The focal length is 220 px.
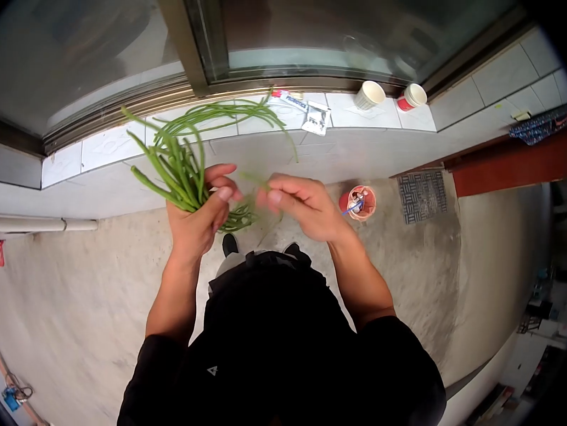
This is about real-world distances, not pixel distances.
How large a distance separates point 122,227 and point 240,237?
1.05 metres

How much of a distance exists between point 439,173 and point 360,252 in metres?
2.15

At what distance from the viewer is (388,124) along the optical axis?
0.58 metres

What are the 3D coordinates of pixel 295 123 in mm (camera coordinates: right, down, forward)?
(33, -230, 530)

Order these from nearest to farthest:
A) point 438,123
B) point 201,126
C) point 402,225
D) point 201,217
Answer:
point 201,217 → point 201,126 → point 438,123 → point 402,225

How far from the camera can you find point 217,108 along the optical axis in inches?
19.47

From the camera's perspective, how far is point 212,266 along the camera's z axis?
4.473 ft

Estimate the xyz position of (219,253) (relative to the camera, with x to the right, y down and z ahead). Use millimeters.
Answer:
(-439, 281, 1433)

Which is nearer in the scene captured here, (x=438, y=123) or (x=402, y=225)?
(x=438, y=123)

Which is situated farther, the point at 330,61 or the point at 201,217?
the point at 330,61

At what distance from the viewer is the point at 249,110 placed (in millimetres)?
499

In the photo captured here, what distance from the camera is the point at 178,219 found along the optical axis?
0.25 meters

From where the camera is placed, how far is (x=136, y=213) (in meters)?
1.57

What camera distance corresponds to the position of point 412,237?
5.692 feet

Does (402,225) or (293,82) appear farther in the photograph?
(402,225)

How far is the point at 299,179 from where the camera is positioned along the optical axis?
0.895ft

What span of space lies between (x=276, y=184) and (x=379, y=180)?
62.52 inches

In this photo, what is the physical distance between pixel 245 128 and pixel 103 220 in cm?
169.5

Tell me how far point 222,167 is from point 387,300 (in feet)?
1.23

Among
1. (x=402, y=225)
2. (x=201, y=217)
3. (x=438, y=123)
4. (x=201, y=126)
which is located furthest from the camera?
(x=402, y=225)

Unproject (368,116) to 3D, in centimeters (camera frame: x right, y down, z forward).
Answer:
(25.8, -28.4, 56.9)

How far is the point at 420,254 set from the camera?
175.3 cm

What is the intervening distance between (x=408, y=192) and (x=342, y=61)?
1.55 metres
